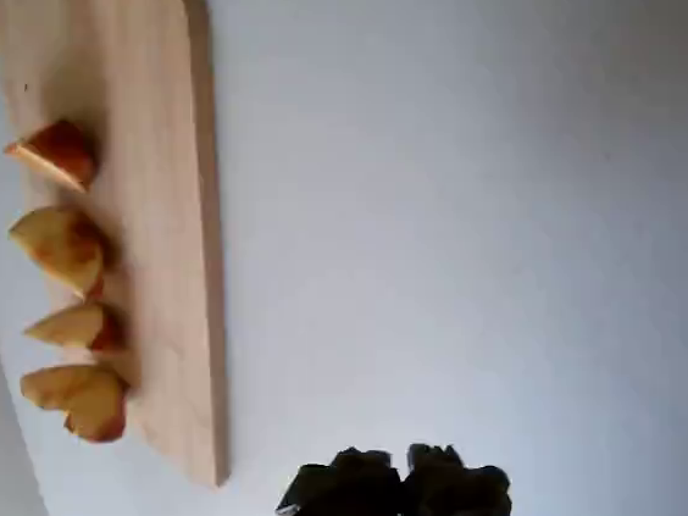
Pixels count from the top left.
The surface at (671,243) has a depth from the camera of 4 inches.
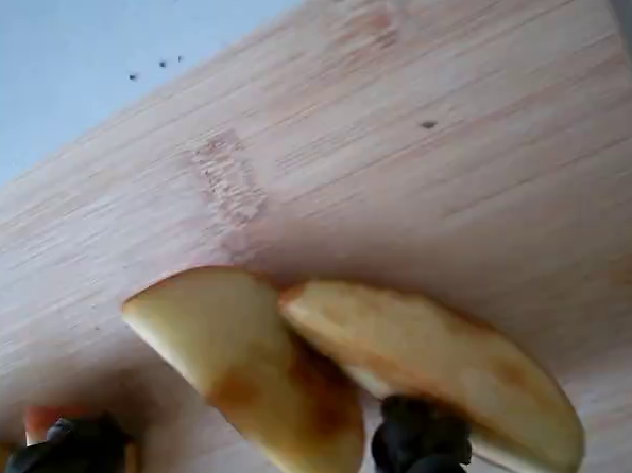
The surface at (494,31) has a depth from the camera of 4 inches.
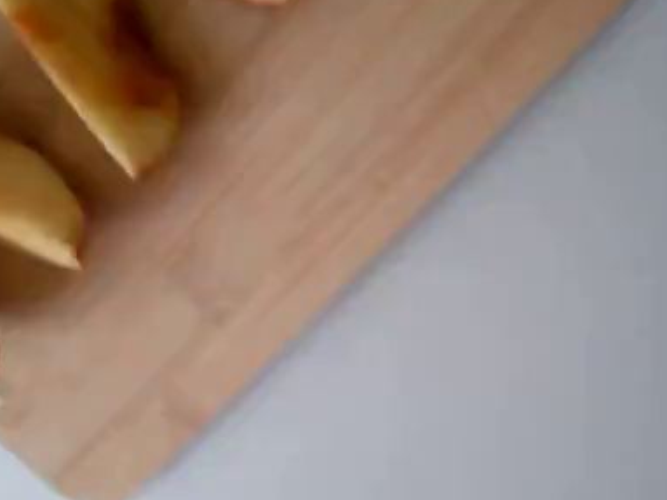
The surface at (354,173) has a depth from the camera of 8 inches.
